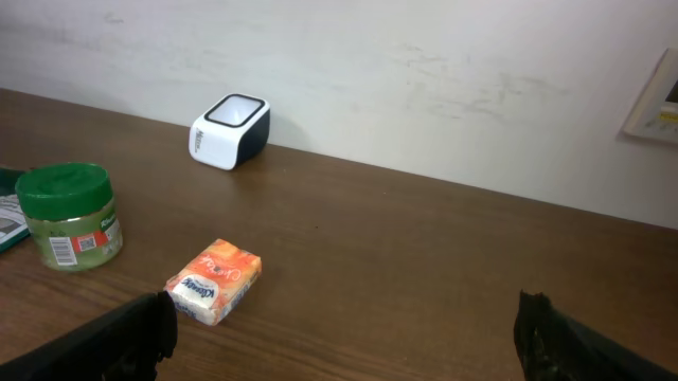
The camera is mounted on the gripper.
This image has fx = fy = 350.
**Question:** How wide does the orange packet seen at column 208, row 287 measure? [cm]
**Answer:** approximately 7.5 centimeters

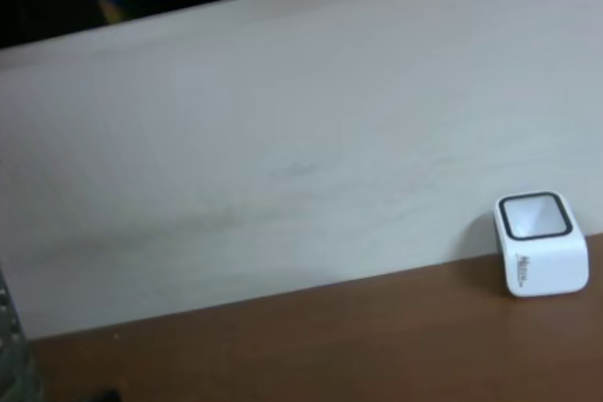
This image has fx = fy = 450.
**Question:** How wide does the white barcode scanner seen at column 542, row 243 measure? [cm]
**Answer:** approximately 9.0 centimeters

